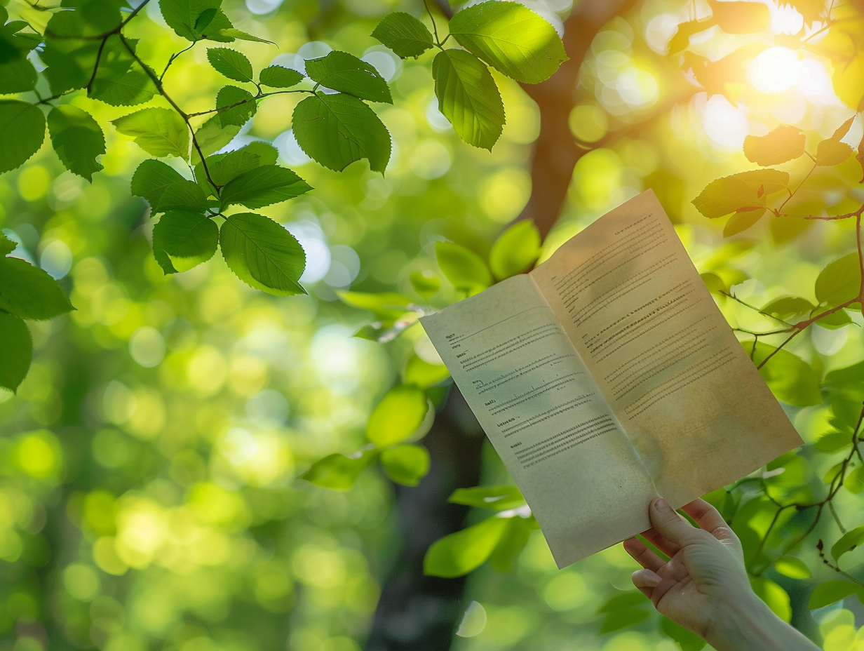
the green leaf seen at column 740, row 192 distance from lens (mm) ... 450
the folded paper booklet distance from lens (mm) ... 527
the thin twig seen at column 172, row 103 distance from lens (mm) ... 358
